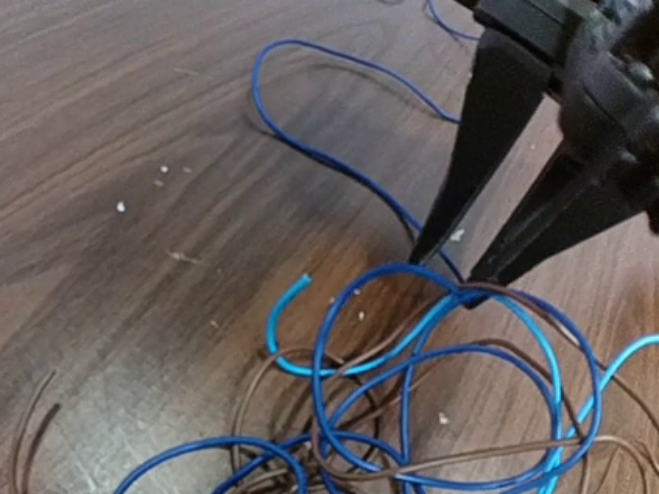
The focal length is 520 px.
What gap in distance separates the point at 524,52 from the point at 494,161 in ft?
0.102

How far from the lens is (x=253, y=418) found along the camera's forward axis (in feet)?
0.433

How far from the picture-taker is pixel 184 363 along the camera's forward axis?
0.439 ft

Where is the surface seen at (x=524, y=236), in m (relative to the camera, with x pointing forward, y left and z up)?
(0.148, -0.058, 0.003)

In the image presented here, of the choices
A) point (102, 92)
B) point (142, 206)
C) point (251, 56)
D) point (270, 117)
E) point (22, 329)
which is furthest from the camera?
point (251, 56)

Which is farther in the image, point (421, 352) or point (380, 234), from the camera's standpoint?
point (380, 234)

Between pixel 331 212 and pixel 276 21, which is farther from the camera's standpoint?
pixel 276 21

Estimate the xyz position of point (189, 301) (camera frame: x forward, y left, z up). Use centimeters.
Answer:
(14.5, 4.0, -1.6)

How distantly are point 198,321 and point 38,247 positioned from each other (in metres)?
0.053

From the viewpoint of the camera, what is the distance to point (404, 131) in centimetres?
22.9

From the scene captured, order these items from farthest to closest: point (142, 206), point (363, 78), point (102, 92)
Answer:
point (363, 78), point (102, 92), point (142, 206)

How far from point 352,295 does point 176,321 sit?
0.187ft

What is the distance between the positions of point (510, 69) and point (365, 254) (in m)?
0.081

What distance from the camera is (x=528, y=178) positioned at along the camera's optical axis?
24.7 centimetres

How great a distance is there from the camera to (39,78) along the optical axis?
172mm

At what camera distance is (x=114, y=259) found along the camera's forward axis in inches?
5.64

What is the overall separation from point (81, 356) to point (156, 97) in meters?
0.106

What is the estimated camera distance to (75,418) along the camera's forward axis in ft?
0.374

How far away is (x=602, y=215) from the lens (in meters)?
0.133

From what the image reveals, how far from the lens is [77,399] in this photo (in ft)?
0.383

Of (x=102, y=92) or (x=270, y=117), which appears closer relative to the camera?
(x=102, y=92)

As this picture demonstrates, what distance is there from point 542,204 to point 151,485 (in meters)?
0.127

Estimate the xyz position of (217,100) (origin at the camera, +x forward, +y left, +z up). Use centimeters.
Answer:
(19.8, 4.4, 5.8)
